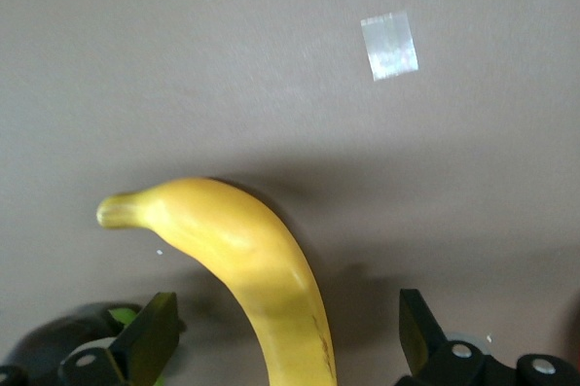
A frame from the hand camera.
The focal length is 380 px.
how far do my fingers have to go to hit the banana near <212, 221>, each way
Left: 3.5 cm, up: 3.3 cm and forward: 0.6 cm.

